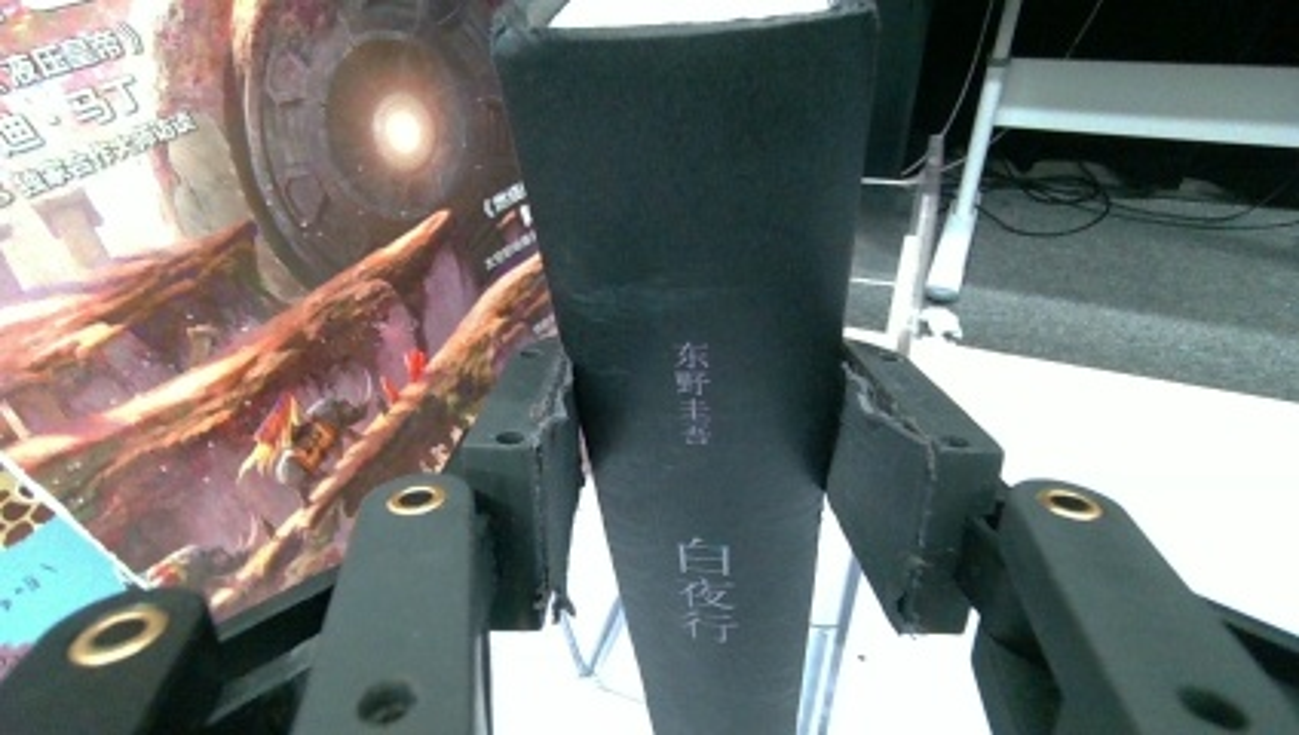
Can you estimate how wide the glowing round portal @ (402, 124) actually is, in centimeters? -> 1.8 centimeters
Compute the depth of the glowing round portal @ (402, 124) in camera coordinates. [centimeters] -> 19.5 centimeters
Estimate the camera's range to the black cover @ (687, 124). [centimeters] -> 6.8 centimeters
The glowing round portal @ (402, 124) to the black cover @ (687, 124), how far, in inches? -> 6.1 inches
